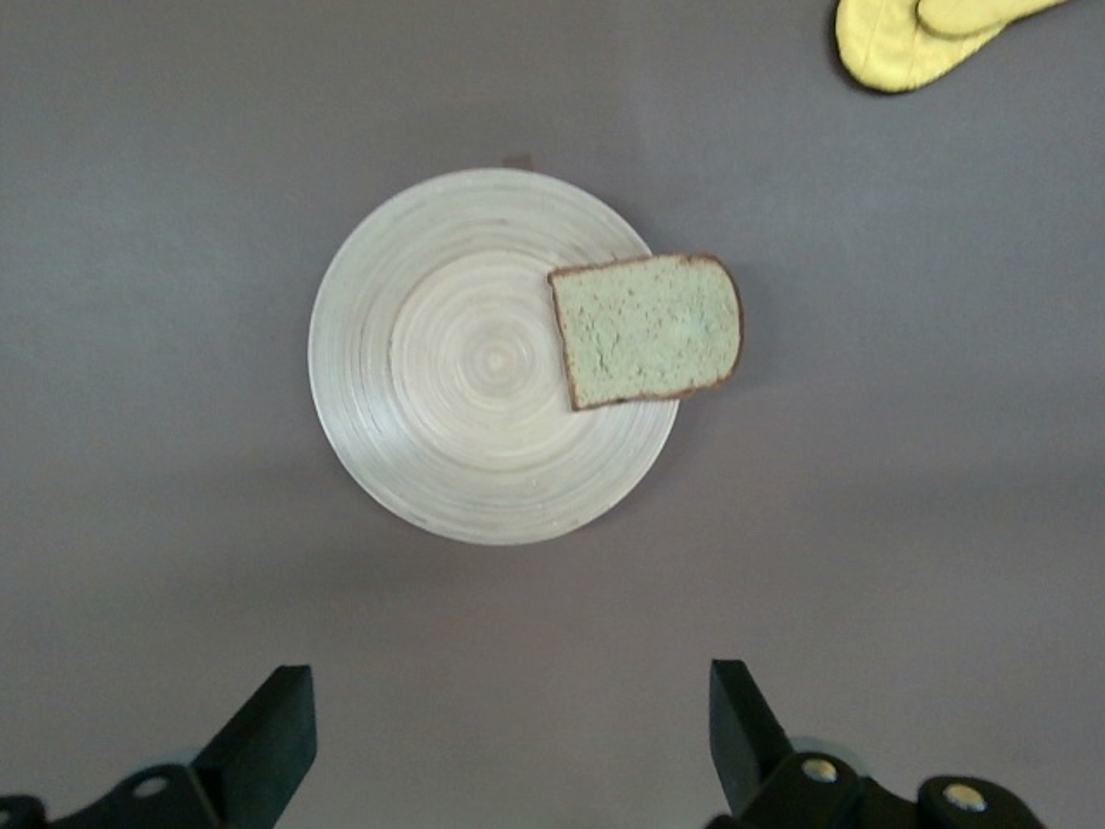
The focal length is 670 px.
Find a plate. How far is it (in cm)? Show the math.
Location: (439, 387)
Edge pixels: (452, 173), (522, 543)
Apparent span = √((522 − 452)² + (543 − 173)²) = 377 px
Real span ≈ 30.3 cm
Distance = focal length × real span ÷ apparent span = 670 × 30.3 ÷ 377 = 53.8 cm
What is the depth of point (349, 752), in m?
0.636
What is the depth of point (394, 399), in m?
0.566
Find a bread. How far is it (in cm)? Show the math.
Location: (650, 323)
Edge pixels: (562, 341), (741, 316)
Apparent span = √((741 − 562)² + (341 − 316)²) = 181 px
Real span ≈ 14.1 cm
Distance = focal length × real span ÷ apparent span = 670 × 14.1 ÷ 181 = 52.2 cm
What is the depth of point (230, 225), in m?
0.560
